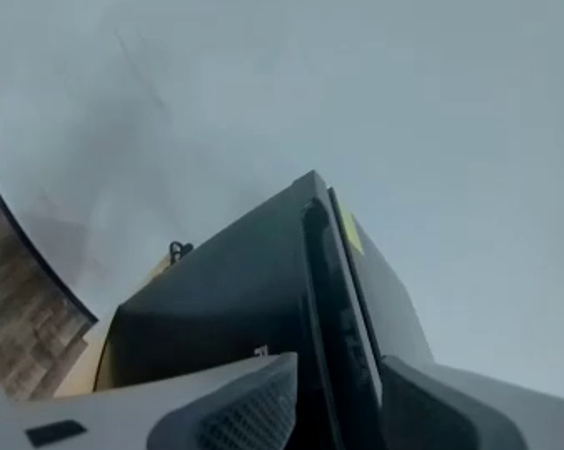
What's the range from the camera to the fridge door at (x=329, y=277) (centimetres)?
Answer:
It's about 17.1 centimetres away.
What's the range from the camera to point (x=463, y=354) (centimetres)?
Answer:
It's about 73.0 centimetres away.
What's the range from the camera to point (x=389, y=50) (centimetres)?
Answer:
It's about 40.6 centimetres away.
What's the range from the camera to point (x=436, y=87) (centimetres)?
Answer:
It's about 41.3 centimetres away.
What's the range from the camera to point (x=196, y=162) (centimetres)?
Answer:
It's about 59.3 centimetres away.
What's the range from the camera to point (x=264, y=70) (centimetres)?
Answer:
It's about 47.6 centimetres away.
